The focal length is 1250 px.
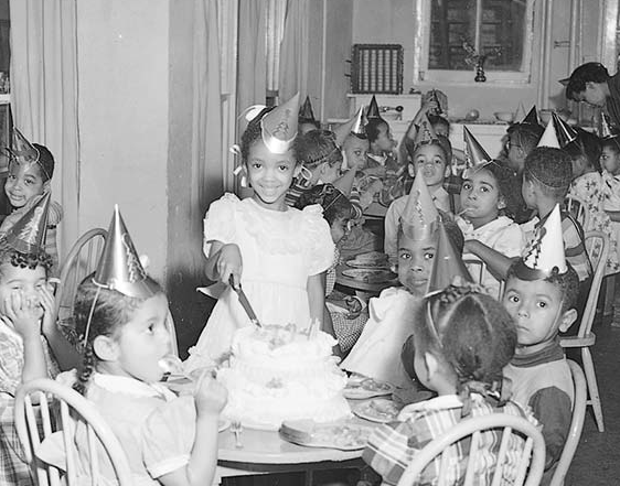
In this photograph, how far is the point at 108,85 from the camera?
594cm

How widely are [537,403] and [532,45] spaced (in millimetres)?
7377

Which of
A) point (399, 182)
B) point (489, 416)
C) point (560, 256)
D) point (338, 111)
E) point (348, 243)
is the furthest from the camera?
point (338, 111)

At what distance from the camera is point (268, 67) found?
815 cm

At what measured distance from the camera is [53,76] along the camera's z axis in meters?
6.16

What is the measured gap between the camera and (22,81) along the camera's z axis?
246 inches

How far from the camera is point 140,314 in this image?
2521 mm

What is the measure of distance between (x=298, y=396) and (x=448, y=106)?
7314 millimetres

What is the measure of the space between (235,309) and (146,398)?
43.0 inches

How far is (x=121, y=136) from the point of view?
5948 mm

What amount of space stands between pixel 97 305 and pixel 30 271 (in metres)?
0.57

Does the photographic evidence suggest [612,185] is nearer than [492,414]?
No

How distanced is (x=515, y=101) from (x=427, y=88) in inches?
27.5

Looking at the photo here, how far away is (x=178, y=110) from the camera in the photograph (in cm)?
598

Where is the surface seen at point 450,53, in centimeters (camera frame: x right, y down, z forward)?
(111, -150, 999)

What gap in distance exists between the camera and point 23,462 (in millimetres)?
3005

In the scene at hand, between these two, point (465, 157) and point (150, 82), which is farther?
point (465, 157)

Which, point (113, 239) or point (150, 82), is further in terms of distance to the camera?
point (150, 82)

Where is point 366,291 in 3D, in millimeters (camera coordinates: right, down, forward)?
(217, 186, 4768)

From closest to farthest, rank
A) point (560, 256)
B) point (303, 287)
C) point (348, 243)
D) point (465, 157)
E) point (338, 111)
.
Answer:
point (560, 256) < point (303, 287) < point (348, 243) < point (465, 157) < point (338, 111)

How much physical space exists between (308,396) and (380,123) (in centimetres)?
532

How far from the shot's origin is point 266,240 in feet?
12.1

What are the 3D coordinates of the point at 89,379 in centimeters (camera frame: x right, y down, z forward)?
(-46, 28, 256)
